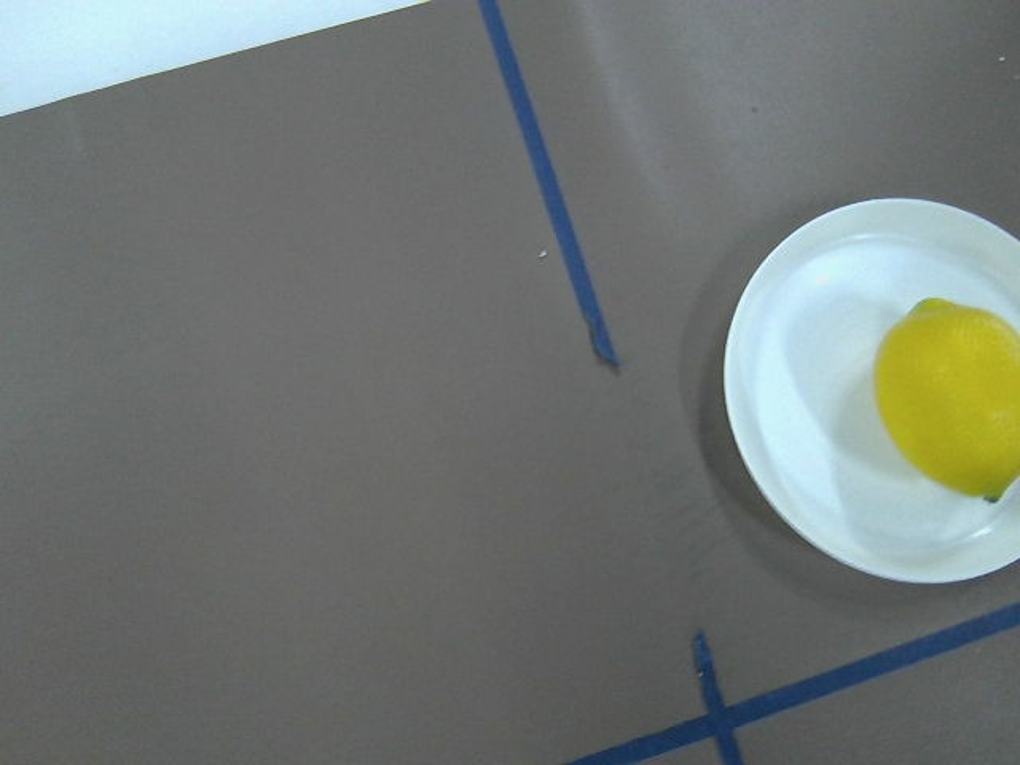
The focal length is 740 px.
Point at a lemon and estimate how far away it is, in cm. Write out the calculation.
Location: (947, 362)
Opposite edges: (946, 300), (946, 485)
Apparent size = 485 − 300 = 185 px
True size ≈ 8.4 cm
Depth = focal length × true size / apparent size = 740 × 8.4 / 185 = 33.6 cm
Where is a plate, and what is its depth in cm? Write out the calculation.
Location: (816, 311)
Opposite edges: (871, 201), (871, 572)
Apparent size = 572 − 201 = 371 px
True size ≈ 18.5 cm
Depth = focal length × true size / apparent size = 740 × 18.5 / 371 = 36.9 cm
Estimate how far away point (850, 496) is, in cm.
36.0
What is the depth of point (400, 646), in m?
0.348
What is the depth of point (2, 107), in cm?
39.4
